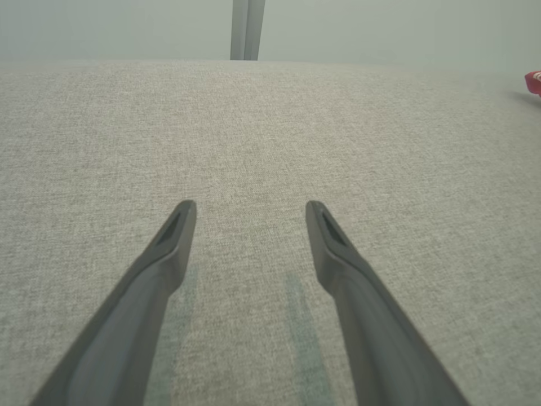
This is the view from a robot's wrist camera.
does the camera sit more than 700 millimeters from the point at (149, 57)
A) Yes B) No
B)
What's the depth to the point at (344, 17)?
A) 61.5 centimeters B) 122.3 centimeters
A)
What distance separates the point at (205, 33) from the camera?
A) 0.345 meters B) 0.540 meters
B)
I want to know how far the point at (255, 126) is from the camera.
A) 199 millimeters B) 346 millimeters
A)
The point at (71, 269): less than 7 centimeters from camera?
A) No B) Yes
A)
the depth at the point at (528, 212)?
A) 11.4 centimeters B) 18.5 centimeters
B)
